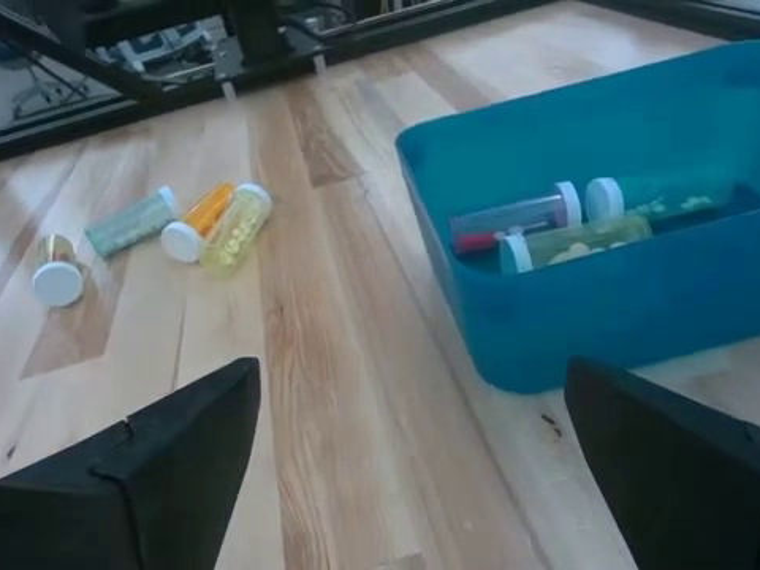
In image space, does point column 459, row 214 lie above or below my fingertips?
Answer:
Above.
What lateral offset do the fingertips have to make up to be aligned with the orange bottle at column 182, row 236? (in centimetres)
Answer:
Left by 12 cm.
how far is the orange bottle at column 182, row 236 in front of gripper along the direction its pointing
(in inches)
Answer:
8 in.
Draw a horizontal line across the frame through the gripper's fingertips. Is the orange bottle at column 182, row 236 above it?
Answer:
Yes.
